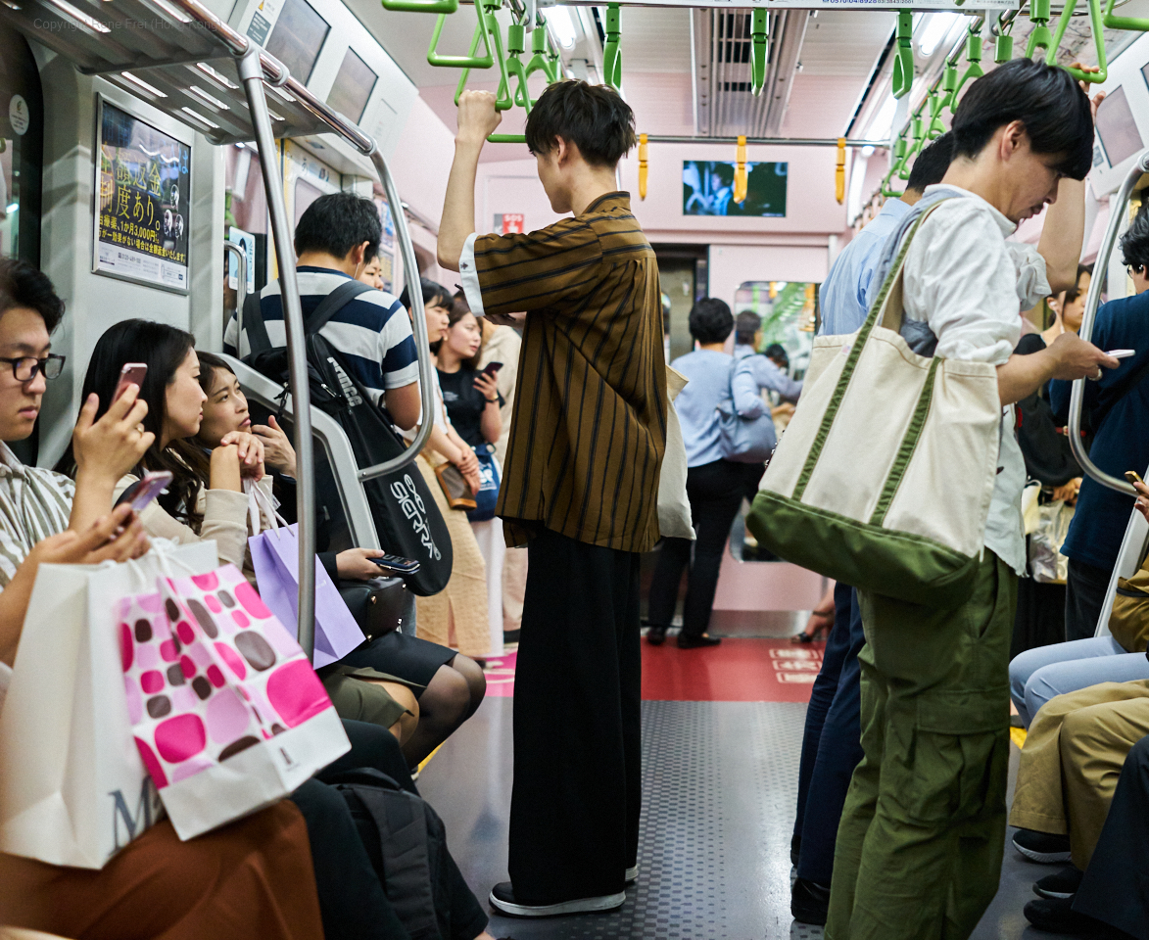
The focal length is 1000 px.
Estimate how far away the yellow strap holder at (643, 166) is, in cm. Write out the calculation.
Endpoints: (643, 133), (642, 200)
True size ≈ 29.3 cm
Apparent size = √((643 − 642)² + (200 − 133)²) = 67 px
Depth = focal length × true size ÷ apparent size = 1000 × 29.3 ÷ 67 = 437.3 cm
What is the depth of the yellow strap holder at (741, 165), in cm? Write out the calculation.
Endpoints: (741, 134), (739, 204)
True size ≈ 29.8 cm
Apparent size = √((741 − 739)² + (204 − 134)²) = 70 px
Depth = focal length × true size ÷ apparent size = 1000 × 29.8 ÷ 70 = 425.7 cm
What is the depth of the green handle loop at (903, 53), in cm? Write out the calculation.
Endpoints: (908, 9), (901, 97)
True size ≈ 24.5 cm
Apparent size = √((908 − 901)² + (97 − 9)²) = 88 px
Depth = focal length × true size ÷ apparent size = 1000 × 24.5 ÷ 88 = 278.4 cm
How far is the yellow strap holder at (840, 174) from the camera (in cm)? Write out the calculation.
Endpoints: (841, 137), (840, 204)
True size ≈ 28.0 cm
Apparent size = √((841 − 840)² + (204 − 137)²) = 67 px
Depth = focal length × true size ÷ apparent size = 1000 × 28.0 ÷ 67 = 417.9 cm
